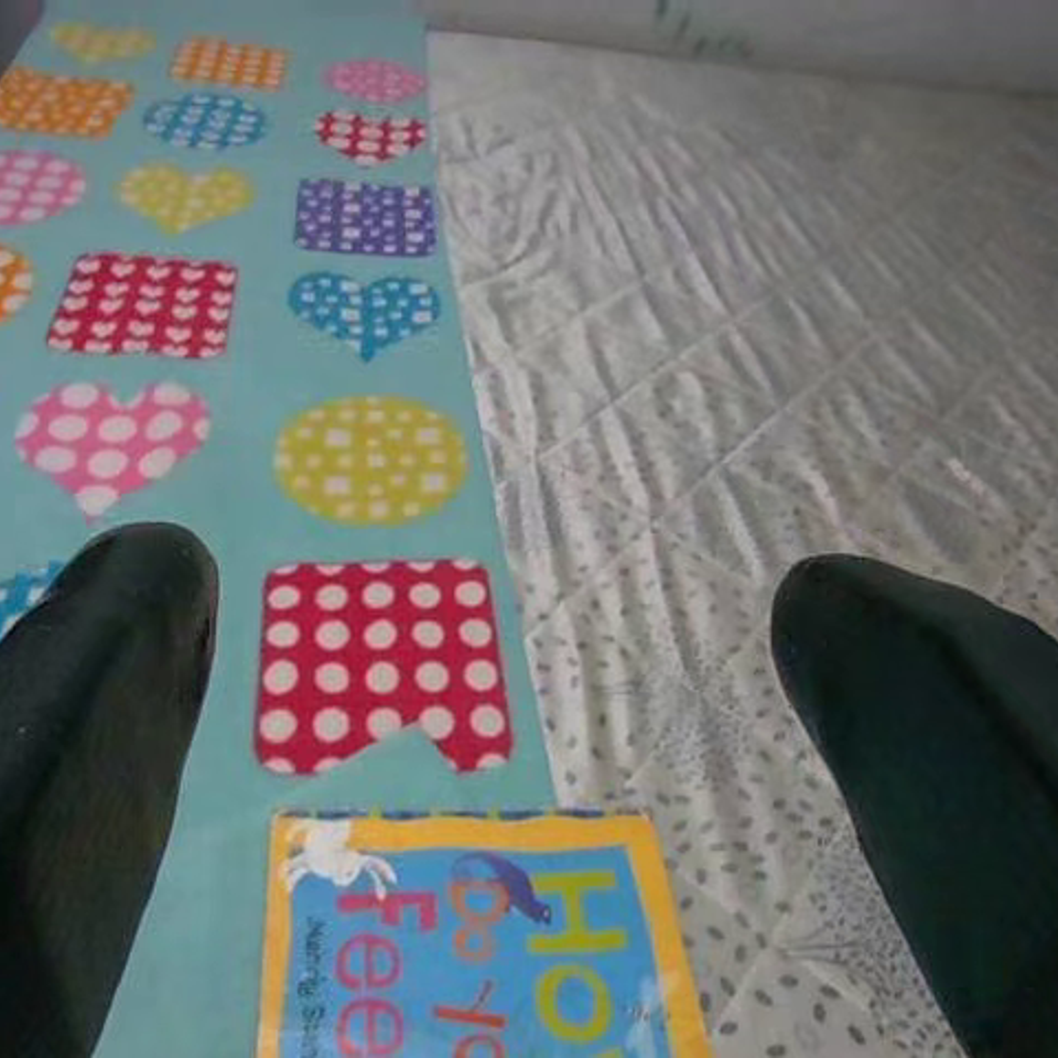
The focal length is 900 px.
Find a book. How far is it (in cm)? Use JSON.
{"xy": [483, 942], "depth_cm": 38.6}
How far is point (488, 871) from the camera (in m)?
0.409
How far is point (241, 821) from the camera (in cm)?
41.5
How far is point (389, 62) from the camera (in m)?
1.116
